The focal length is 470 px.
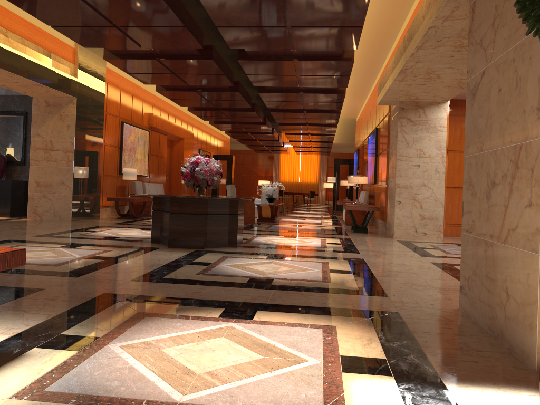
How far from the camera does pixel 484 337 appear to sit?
2930mm

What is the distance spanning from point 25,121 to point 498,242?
37.9 ft

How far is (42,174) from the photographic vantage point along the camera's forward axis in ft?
34.0

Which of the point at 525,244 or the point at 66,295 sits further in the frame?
the point at 66,295

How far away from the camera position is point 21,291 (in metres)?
3.68

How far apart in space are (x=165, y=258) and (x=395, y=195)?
5266mm

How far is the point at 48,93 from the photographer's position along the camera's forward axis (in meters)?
9.88

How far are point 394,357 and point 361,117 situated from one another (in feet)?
52.4

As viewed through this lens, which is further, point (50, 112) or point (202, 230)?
point (50, 112)

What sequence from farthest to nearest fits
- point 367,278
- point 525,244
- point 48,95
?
1. point 48,95
2. point 367,278
3. point 525,244

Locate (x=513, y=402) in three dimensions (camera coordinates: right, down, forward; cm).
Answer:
(105, 94, 202)

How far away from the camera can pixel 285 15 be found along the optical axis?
651 centimetres

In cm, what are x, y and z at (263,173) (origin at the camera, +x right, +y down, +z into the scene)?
(-48, -74, 3436)

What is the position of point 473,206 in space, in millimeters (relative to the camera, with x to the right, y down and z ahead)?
(1491, 170, 3428)

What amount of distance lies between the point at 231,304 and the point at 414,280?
2.20 meters

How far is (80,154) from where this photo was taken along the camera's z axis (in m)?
10.6

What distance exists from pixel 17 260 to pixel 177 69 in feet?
26.0

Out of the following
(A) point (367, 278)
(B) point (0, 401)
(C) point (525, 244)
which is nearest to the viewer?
(B) point (0, 401)

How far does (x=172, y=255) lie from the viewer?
5.88 meters

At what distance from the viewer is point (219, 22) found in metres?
6.82

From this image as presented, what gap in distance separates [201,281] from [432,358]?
2.35 m

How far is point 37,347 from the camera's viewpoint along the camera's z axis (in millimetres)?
2457

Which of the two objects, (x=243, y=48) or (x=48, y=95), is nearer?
(x=243, y=48)
